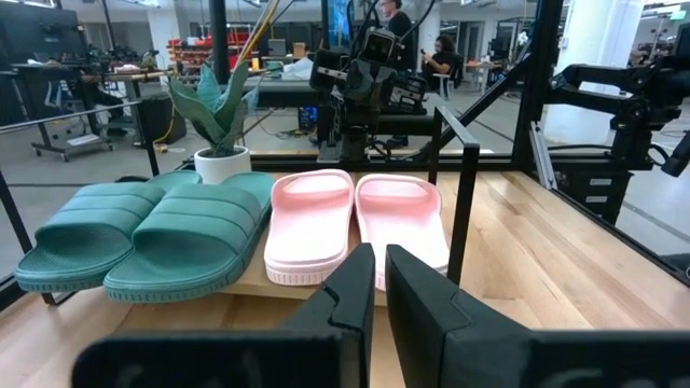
Depth-wise, of pixel (82,55) and pixel (142,233), the nearer is pixel (142,233).
The camera sees pixel (66,102) at a depth of 4023 mm.
Out of pixel (19,83) and pixel (468,192), the one further from the camera is pixel (19,83).
From the viewpoint of this photo, pixel (606,193) is 846 mm away.
From the lens, pixel (595,276) is about 425 mm away.
As the crow flies, pixel (82,55) to pixel (606,193) is 5111 mm.
